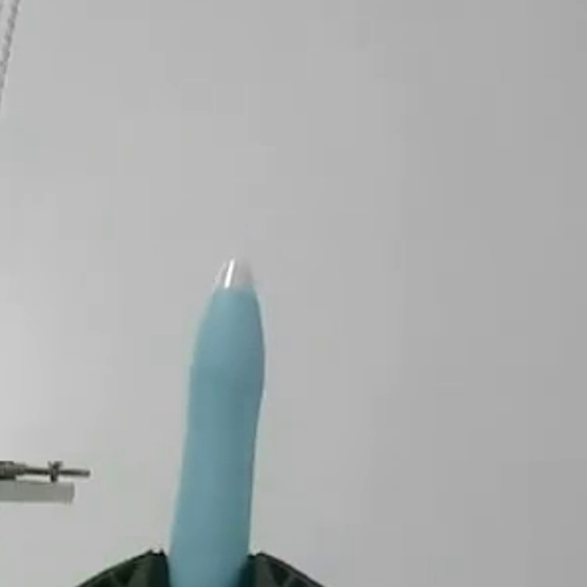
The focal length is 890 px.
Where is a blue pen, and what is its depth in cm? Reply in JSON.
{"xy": [215, 438], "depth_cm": 12.9}
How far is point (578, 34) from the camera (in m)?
0.473
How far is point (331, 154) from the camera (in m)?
0.531
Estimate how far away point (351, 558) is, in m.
0.481
